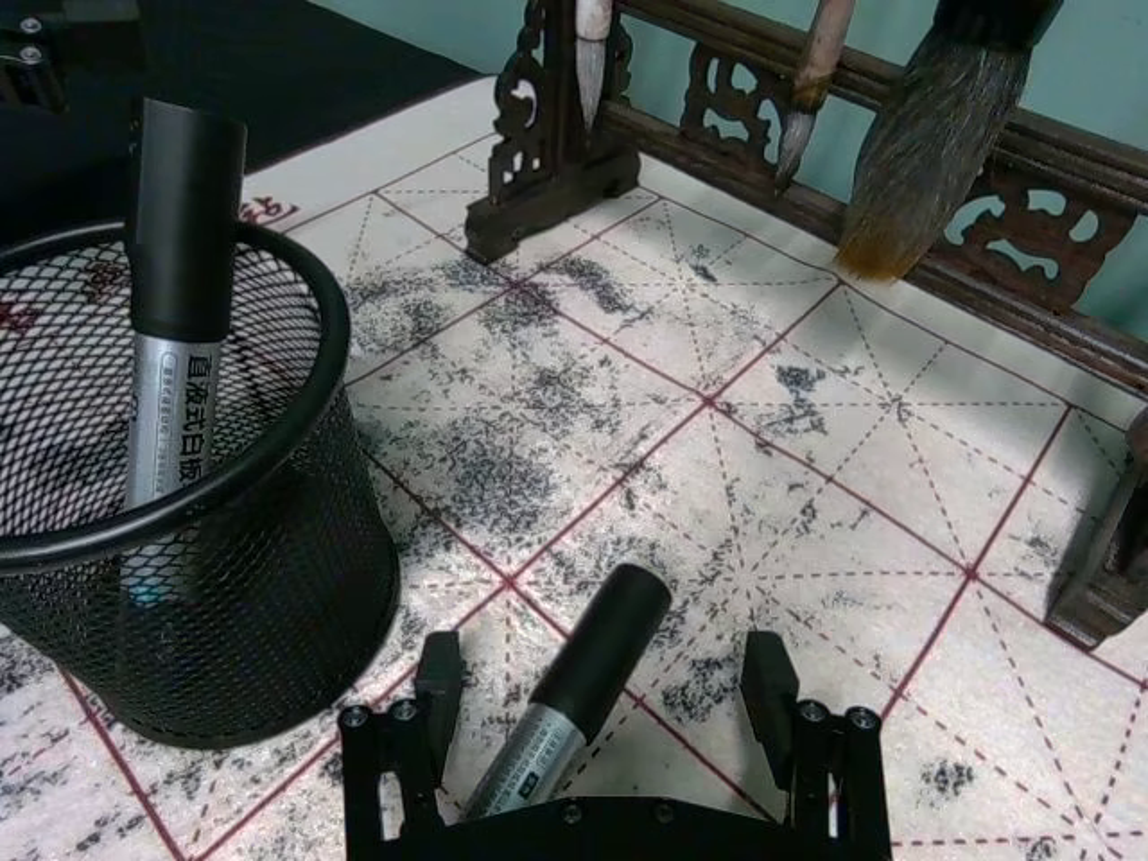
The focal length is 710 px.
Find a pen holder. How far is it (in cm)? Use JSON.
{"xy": [277, 547], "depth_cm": 13.3}
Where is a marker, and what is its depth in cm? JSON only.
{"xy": [576, 695], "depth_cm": 16.9}
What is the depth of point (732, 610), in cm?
20.1
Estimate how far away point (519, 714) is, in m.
0.180
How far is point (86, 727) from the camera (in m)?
0.173
